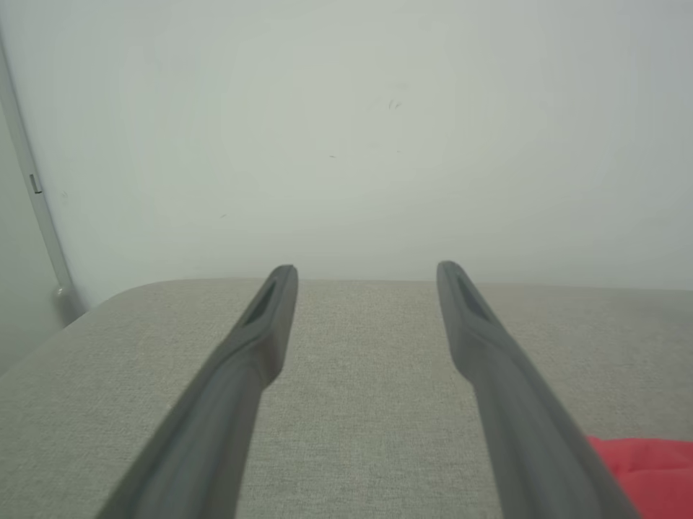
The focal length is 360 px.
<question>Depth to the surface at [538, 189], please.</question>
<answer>24.7 in</answer>
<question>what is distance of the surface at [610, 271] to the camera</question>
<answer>26.7 in</answer>
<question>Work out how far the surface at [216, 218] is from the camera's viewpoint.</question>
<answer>27.9 in</answer>
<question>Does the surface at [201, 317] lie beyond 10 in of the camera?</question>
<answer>yep</answer>
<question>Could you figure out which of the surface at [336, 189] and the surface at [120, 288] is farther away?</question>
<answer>the surface at [120, 288]</answer>
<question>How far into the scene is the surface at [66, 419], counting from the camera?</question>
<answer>12.2 in</answer>
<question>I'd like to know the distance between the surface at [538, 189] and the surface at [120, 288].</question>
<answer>34.4 in</answer>
